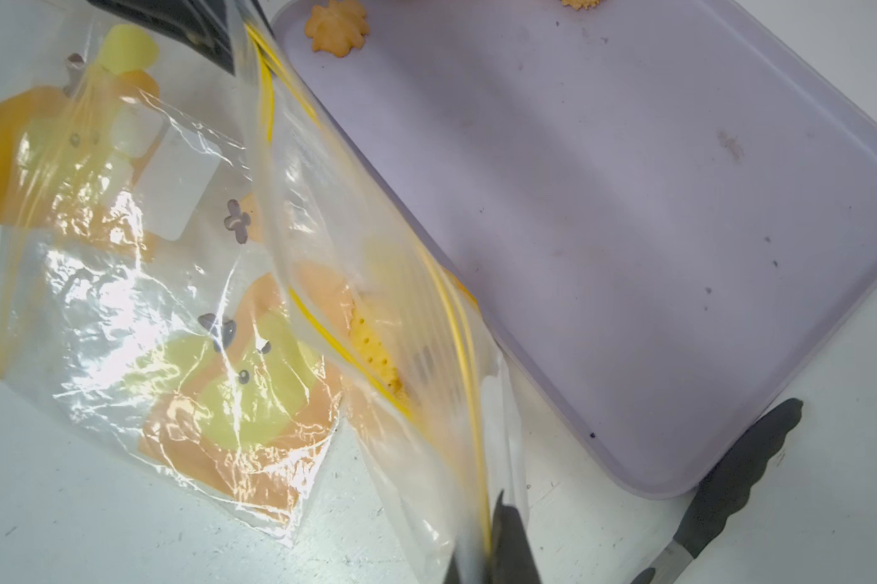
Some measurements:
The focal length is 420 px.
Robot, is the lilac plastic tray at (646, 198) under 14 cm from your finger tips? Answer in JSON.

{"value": false}

